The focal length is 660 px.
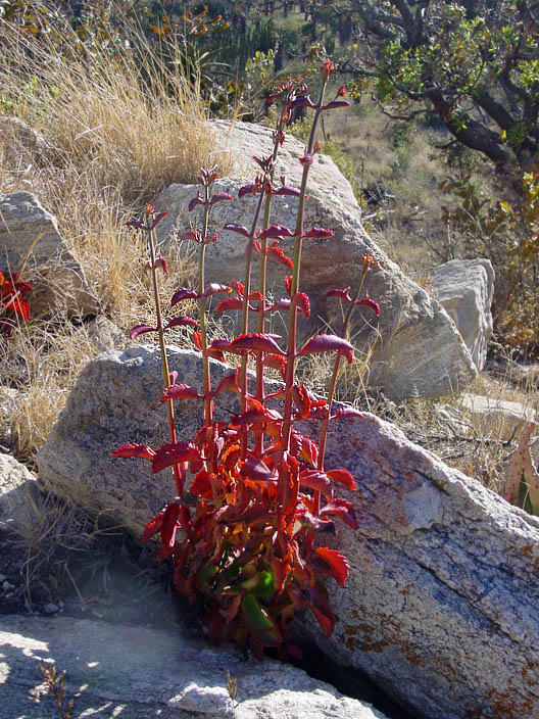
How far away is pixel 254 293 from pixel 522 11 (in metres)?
8.53

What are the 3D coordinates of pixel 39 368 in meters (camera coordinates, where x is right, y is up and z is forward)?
(-0.98, -0.04, 2.80)

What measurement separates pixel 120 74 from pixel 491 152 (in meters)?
5.58

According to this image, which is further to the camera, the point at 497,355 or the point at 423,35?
the point at 423,35

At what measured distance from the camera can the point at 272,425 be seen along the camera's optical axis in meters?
1.53

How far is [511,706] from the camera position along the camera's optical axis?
166 cm

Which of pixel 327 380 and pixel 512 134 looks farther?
pixel 512 134

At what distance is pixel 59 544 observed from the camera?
6.68 ft

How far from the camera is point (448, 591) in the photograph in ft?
5.63

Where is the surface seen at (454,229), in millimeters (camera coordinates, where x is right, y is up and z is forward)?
(2184, 1535, 7754)

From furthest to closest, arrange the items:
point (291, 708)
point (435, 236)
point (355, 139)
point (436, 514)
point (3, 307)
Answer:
point (355, 139), point (435, 236), point (3, 307), point (436, 514), point (291, 708)

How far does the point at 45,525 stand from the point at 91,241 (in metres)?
1.96

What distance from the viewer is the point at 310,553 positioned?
1675mm

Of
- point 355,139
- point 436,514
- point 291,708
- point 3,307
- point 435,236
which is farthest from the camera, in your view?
point 355,139

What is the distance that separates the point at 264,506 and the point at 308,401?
0.28m

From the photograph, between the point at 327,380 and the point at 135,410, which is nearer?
the point at 135,410

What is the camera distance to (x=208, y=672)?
1567mm

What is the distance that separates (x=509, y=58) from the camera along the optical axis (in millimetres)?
8078

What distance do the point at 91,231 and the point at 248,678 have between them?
8.77 ft

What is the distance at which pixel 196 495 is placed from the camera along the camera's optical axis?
1.69 metres

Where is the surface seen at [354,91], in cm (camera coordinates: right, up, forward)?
(111, 348, 855)

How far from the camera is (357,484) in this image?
1.86 m

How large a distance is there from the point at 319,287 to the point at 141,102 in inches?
93.8
